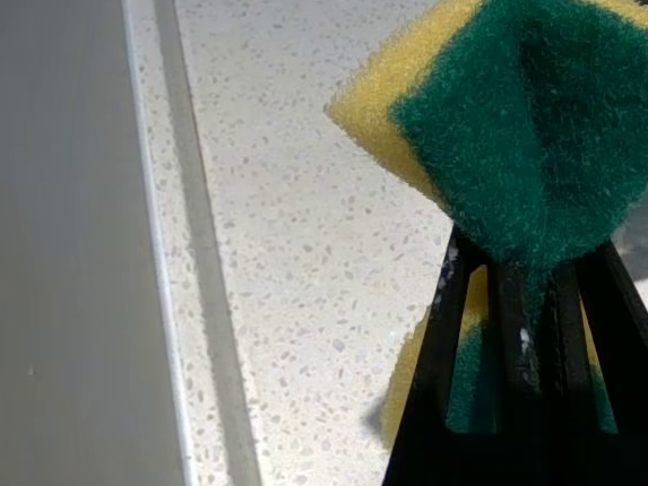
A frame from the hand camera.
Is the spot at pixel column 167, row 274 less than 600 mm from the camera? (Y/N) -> Y
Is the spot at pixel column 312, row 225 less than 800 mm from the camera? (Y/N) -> Y
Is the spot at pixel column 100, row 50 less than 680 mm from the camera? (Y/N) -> Y
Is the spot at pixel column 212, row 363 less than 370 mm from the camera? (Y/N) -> Y
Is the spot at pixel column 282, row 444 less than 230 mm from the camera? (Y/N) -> N
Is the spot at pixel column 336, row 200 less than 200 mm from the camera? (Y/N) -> N
